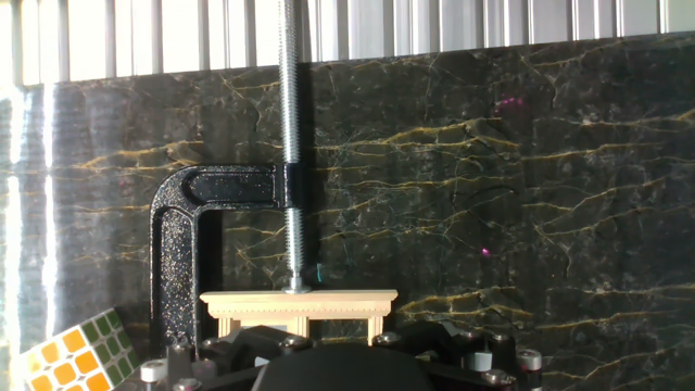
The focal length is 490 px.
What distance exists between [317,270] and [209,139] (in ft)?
0.464

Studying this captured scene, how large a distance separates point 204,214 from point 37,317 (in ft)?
0.537

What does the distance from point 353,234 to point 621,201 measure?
22.4cm

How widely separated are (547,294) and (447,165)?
0.136 metres

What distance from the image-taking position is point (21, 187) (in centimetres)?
40.6

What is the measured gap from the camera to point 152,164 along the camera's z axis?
406 millimetres

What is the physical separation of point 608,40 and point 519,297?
0.226m

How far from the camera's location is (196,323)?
39.2 centimetres

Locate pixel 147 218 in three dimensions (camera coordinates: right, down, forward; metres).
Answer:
(-0.168, 0.023, 0.406)

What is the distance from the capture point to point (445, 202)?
0.409 metres

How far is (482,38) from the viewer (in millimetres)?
412

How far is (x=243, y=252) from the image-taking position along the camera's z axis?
40.7cm

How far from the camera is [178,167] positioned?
1.333ft

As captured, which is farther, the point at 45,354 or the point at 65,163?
the point at 65,163

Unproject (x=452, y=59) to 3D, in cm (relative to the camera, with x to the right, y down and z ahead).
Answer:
(8.4, -11.0, 40.9)

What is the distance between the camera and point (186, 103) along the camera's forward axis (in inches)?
16.00

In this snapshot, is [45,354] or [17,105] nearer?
[45,354]

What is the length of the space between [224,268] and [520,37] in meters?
0.314

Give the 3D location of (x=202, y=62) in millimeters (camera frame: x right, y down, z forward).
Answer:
(-123, -106, 408)

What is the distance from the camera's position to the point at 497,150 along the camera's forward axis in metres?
0.409
